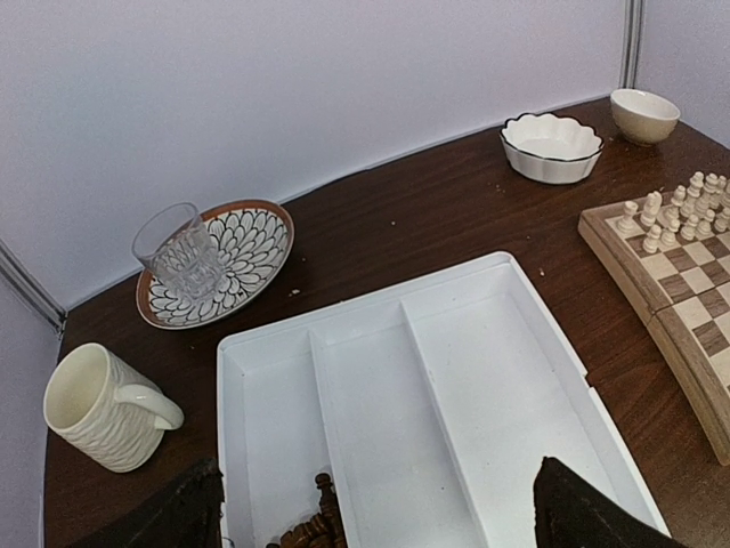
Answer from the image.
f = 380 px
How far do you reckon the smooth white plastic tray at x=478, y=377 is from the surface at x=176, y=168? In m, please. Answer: 0.449 m.
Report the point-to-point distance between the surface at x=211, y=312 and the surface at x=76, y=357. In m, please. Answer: 0.154 m.
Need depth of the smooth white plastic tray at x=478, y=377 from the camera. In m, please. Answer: 0.292 m.
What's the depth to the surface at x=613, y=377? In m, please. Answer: 0.266 m.
